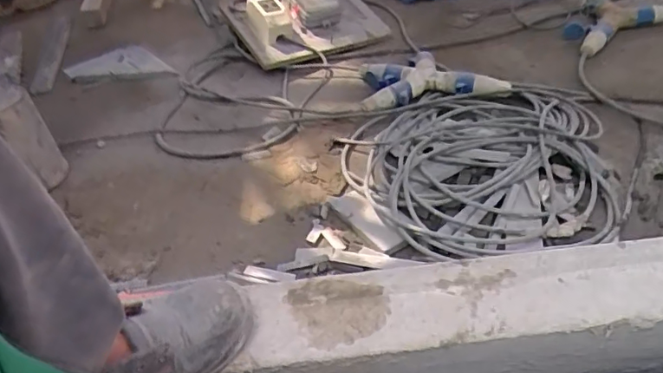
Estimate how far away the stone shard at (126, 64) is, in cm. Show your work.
Opposite edges: (64, 72), (169, 65)
Physical span ≈ 29.7 cm
Apparent span = √((169 − 64)² + (72 − 65)²) = 105 px
Focal length ≈ 540 px
Distance = focal length × physical span / apparent span = 540 × 29.7 / 105 = 152.7 cm
